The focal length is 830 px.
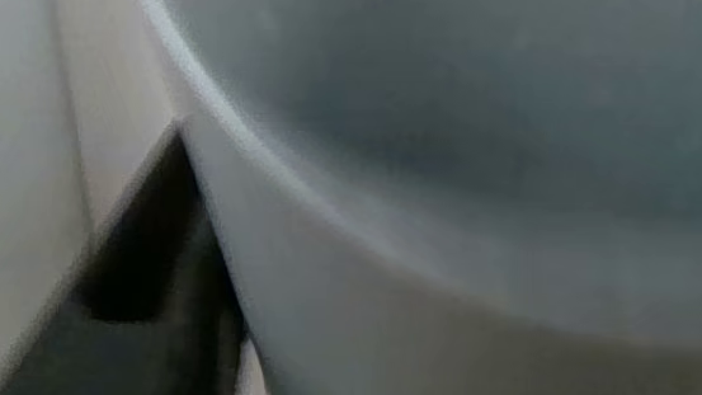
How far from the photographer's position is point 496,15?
106mm

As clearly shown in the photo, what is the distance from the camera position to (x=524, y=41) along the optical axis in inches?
4.23

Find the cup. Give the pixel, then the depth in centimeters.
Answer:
(578,62), 10.6 centimeters

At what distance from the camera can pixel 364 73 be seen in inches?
4.28

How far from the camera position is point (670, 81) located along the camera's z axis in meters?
0.10

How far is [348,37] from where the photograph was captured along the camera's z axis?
0.341 feet

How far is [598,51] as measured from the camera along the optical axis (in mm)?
104

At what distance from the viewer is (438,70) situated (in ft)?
0.37

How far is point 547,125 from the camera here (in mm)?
114
